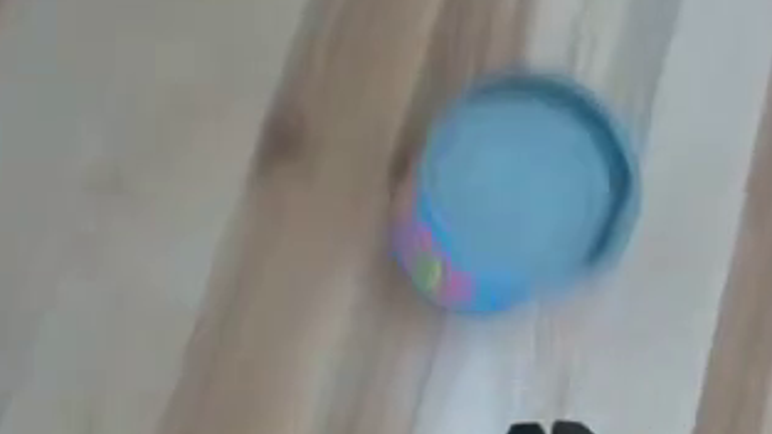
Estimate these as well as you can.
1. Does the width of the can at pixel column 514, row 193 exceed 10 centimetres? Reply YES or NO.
NO
